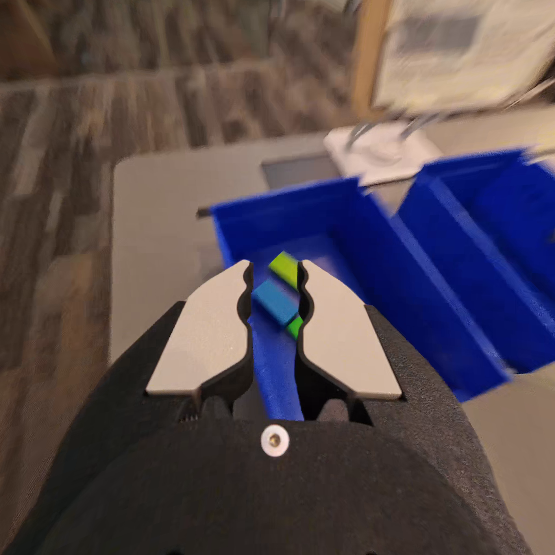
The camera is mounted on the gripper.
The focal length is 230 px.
A straight line from the surface at (x=276, y=93) to the surface at (x=224, y=11) would be 1972 mm long.
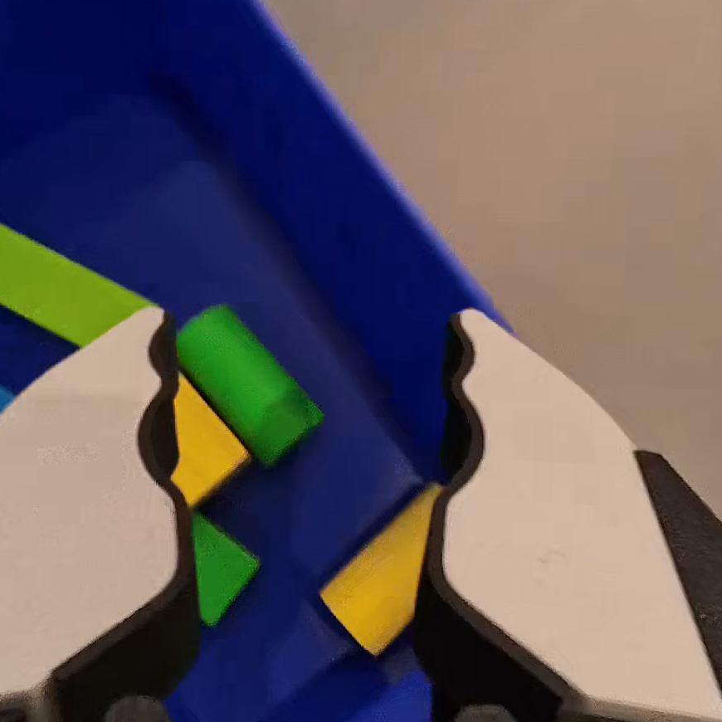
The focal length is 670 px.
A straight line from the surface at (x=402, y=337) to the surface at (x=602, y=300) would be 107 mm long.
